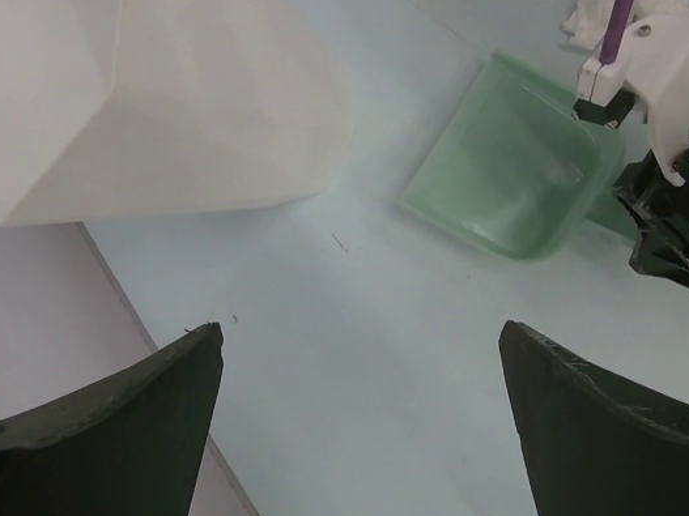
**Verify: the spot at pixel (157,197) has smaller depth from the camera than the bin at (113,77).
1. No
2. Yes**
1. No

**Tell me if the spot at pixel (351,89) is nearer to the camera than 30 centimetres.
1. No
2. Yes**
1. No

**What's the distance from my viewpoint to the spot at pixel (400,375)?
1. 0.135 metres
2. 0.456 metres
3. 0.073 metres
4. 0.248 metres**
2. 0.456 metres

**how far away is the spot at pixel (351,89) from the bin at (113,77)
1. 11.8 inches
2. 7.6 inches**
1. 11.8 inches

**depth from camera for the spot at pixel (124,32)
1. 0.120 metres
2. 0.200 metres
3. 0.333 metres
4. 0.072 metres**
2. 0.200 metres

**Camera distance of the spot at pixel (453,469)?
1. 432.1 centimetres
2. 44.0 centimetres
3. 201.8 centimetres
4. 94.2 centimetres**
2. 44.0 centimetres

